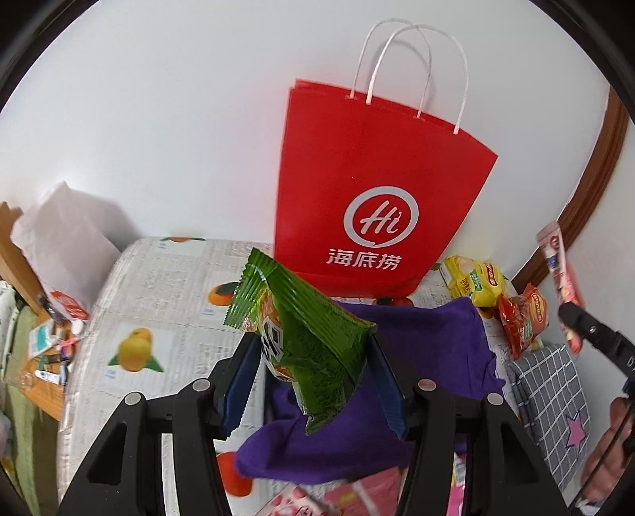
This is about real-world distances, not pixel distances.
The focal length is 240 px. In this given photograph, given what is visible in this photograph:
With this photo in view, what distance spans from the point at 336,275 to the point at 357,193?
4.99 inches

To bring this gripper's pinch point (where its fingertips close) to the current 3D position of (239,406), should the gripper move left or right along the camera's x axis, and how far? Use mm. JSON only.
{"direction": "left", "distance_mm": 26}

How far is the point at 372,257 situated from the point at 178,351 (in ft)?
0.893

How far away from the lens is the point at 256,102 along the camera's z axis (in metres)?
0.244

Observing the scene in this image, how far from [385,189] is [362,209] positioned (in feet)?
0.107

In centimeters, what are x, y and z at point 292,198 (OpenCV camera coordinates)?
(-2.1, -7.7, 23.3)

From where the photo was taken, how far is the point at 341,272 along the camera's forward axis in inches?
12.61

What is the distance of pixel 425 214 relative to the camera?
248 mm

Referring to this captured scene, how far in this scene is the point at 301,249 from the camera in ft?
0.948

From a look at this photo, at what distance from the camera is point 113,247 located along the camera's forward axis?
0.345 meters

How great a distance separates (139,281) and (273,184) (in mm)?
261

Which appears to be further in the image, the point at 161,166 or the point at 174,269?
the point at 174,269

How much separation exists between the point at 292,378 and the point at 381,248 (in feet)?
0.743

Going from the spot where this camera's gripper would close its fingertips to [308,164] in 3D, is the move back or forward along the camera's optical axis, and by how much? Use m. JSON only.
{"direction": "forward", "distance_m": 0.074}

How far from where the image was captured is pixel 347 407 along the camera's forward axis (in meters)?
0.253

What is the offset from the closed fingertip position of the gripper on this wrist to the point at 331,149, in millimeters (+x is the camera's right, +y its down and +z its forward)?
(16, -145, 62)

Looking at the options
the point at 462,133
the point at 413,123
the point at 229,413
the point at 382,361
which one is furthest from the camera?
the point at 462,133

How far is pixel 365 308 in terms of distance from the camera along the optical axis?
1.045 ft

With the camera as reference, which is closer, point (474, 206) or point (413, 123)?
point (413, 123)

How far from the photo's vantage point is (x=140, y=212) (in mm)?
350

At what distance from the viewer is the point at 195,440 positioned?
47mm

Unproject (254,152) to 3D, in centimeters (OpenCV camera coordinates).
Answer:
(-8.2, -17.1, 30.0)

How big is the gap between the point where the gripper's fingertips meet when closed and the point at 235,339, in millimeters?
196

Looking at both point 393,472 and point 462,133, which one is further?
point 462,133

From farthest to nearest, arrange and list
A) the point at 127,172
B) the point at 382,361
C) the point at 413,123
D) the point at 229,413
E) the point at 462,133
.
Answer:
the point at 127,172, the point at 462,133, the point at 413,123, the point at 382,361, the point at 229,413

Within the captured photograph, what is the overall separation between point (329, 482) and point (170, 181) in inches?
18.07

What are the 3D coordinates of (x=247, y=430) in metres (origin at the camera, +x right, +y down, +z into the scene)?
(-0.071, 0.166, 0.218)
